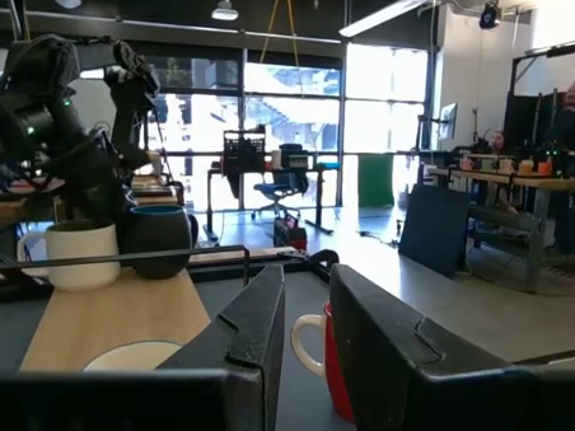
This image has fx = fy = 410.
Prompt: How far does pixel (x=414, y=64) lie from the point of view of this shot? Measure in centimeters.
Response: 403.3 cm

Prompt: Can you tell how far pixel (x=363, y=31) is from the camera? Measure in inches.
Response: 154.1 in

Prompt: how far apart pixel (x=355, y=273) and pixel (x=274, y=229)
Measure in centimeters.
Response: 344.9 cm

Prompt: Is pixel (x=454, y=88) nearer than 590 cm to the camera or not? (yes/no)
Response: Yes

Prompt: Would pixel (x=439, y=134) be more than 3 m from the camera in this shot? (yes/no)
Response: Yes

